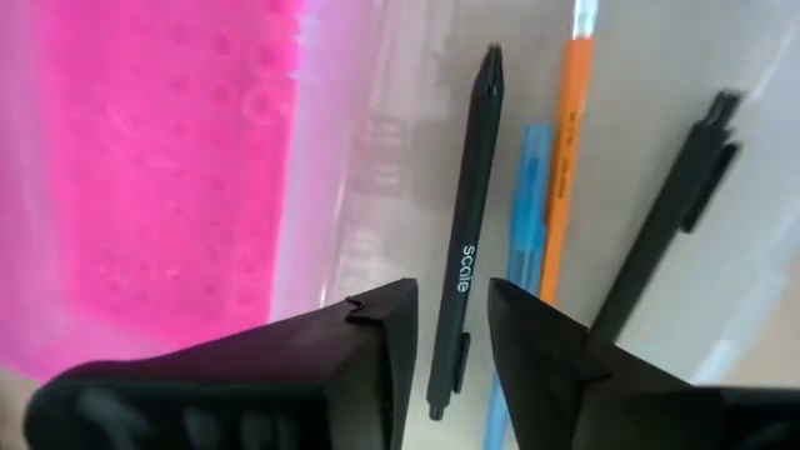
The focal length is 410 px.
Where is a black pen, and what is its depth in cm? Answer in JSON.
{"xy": [466, 231], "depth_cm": 13.9}
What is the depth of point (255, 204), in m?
0.16
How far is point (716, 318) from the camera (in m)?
0.14
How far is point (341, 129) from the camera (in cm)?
14.2
